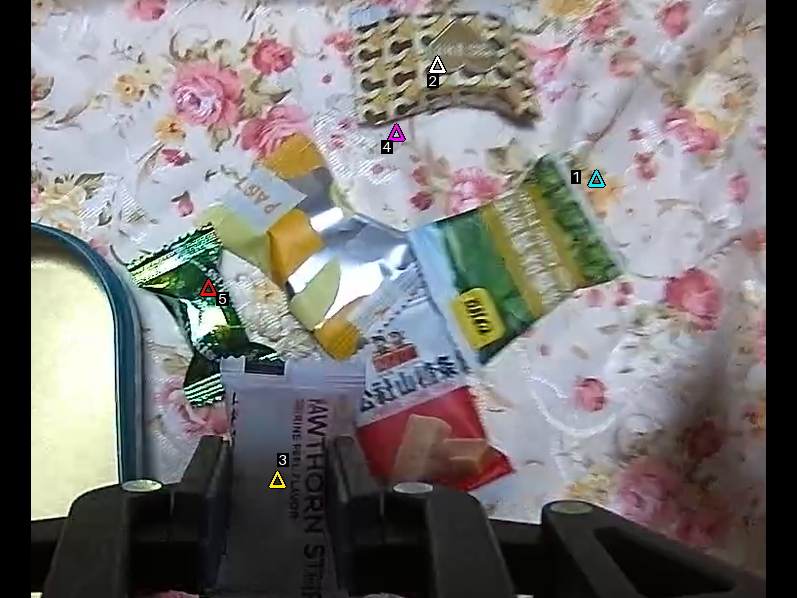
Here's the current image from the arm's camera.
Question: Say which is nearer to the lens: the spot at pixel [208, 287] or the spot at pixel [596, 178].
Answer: spot at pixel [208, 287]

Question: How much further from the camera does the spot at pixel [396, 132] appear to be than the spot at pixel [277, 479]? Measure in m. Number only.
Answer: 0.122

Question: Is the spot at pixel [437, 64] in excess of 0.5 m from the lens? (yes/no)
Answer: No.

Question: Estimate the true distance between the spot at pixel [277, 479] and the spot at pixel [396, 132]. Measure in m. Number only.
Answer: 0.160

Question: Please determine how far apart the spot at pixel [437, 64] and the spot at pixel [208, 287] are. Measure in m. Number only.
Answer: 0.115

